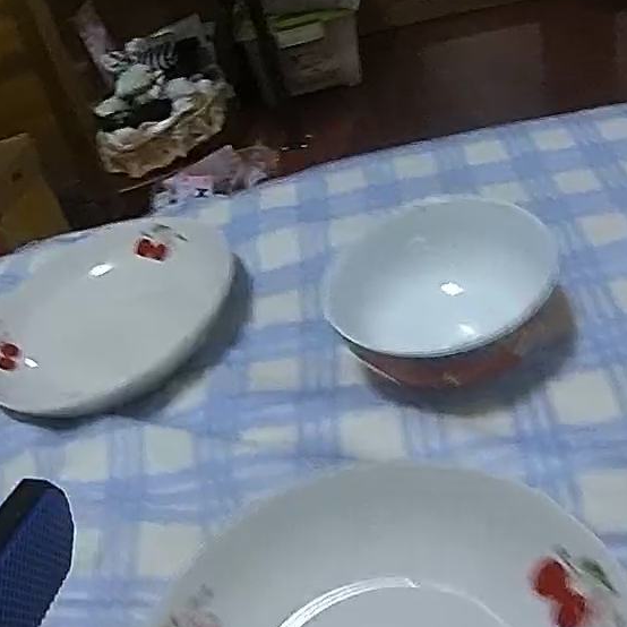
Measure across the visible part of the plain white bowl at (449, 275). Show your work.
Actual size ≈ 11.2 cm
Opposite edges: (338, 332), (547, 228)
Size in the image = √((547 - 338)² + (332 - 228)²) = 233 px
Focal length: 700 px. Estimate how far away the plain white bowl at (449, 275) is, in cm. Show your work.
Depth = focal length · actual size / size in the image = 700 · 11.2 / 233 = 33.6 cm
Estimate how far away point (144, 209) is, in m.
1.316
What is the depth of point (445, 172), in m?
0.472
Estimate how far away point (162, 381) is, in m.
0.379
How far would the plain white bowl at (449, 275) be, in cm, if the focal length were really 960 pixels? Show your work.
Depth = focal length · actual size / size in the image = 960 · 11.2 / 233 = 46.1 cm
